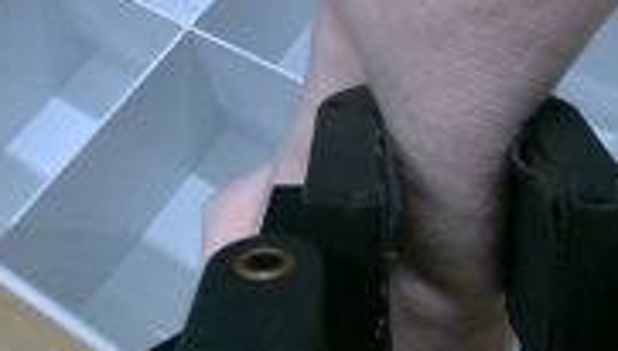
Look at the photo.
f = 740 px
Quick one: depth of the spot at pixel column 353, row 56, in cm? Approx. 10.3 centimeters
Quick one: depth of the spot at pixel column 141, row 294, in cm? Approx. 23.3 centimeters
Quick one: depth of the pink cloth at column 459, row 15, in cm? Approx. 8.0 centimeters
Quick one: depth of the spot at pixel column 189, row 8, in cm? Approx. 27.9 centimeters
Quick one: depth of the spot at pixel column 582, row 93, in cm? Approx. 24.0 centimeters
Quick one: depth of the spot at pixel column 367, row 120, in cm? Approx. 9.2 centimeters
